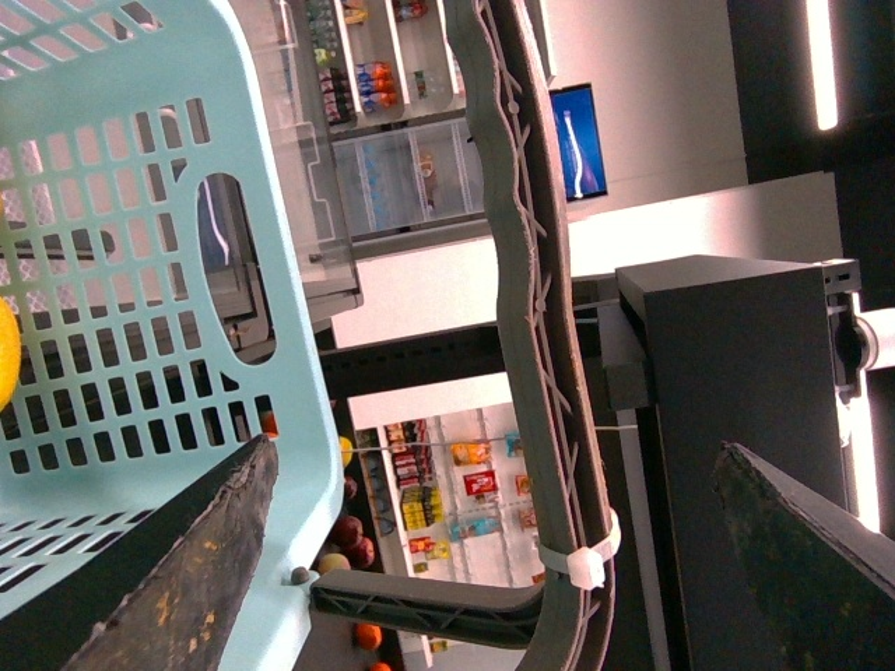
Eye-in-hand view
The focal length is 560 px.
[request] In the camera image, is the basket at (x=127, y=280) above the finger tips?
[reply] Yes
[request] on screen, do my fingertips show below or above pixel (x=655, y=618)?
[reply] Above
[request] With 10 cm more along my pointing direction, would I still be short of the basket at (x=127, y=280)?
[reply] Yes
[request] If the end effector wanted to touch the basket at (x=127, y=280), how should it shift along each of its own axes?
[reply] Left 18.9 cm, down 5.7 cm and forward 21.1 cm
